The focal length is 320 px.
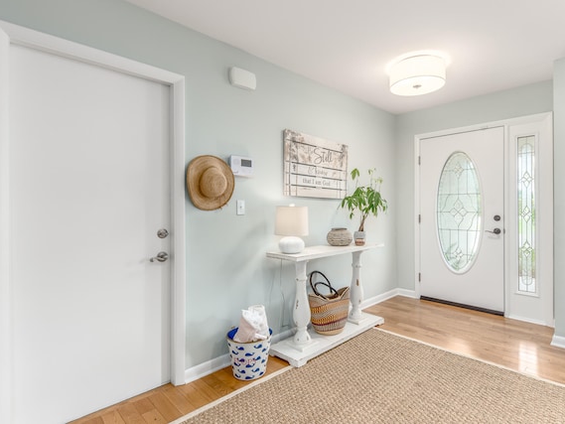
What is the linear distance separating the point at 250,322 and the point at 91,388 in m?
0.96

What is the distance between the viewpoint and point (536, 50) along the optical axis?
241 centimetres

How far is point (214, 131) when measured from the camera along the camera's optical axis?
231cm

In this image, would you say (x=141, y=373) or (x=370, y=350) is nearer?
(x=141, y=373)

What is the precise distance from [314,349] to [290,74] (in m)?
2.33

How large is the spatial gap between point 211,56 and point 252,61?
0.38 metres

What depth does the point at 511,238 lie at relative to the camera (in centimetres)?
323

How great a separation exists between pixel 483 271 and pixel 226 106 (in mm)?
3192

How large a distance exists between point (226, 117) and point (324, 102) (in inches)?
47.1

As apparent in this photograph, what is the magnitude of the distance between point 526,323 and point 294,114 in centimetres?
311

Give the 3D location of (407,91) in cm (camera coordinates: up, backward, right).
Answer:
(105, -273, 110)

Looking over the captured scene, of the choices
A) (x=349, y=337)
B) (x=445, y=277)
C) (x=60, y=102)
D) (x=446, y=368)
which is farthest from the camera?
(x=445, y=277)

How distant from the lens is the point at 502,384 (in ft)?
6.56

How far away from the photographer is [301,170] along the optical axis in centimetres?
291

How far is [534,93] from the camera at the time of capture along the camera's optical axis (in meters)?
3.03

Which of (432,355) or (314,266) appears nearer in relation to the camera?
(432,355)

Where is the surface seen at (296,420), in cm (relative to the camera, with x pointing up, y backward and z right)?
(-114, -173, 8)

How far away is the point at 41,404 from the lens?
1706 millimetres

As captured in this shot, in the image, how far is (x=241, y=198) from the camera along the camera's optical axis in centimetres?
246

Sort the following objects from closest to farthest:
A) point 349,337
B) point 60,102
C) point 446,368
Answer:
point 60,102
point 446,368
point 349,337

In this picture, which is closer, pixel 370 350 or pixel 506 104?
pixel 370 350

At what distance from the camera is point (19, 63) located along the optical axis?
1.64 m

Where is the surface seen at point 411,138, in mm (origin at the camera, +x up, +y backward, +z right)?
(945, -4001, 1667)
